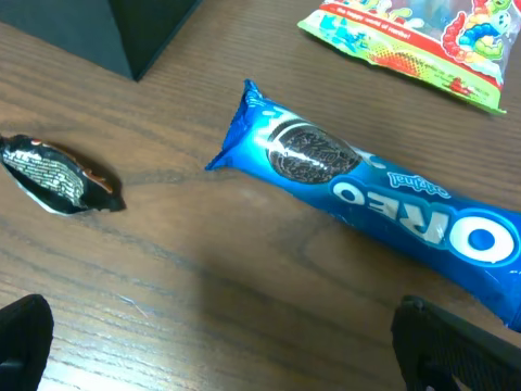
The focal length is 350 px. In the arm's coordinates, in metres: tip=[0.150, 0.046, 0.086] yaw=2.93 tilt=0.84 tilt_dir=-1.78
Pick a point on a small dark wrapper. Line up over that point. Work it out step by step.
Small dark wrapper: at (58, 183)
Spot straight below the gripper: (219, 335)
Offset right in the image ≈ -0.089 m
Offset up in the image ≈ 0.075 m
Image right, in the arm's axes = (cos(yaw), sin(yaw)) = (cos(2.93), sin(2.93)) = (-0.978, 0.210)
Image up, in the arm's axes = (-sin(yaw), cos(yaw)) = (-0.210, -0.978)
Move = offset right × image right + offset up × image up = -0.089 × (-0.978, 0.210) + 0.075 × (-0.210, -0.978) = (0.071, -0.092) m
Goal = tip + move = (0.150, 0.046) + (0.071, -0.092) = (0.221, -0.046) m
Length of the move = √(0.071² + (-0.092)²) = 0.116 m
Lined up to begin with (within 0.02 m)? 0.116 ≥ 0.02, so no
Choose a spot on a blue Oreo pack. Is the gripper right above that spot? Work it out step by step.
Blue Oreo pack: at (497, 249)
Spot straight below the gripper: (219, 335)
Offset right in the image ≈ 0.129 m
Offset up in the image ≈ 0.037 m
Image right, in the arm's axes = (cos(yaw), sin(yaw)) = (cos(2.93), sin(2.93)) = (-0.978, 0.210)
Image up, in the arm's axes = (-sin(yaw), cos(yaw)) = (-0.210, -0.978)
Move = offset right × image right + offset up × image up = 0.129 × (-0.978, 0.210) + 0.037 × (-0.210, -0.978) = (-0.134, -0.009) m
Goal = tip + move = (0.150, 0.046) + (-0.134, -0.009) = (0.016, 0.037) m
Length of the move = √((-0.134)² + (-0.009)²) = 0.134 m
Lined up (within 0.02 m)? 0.134 ≥ 0.02, so no
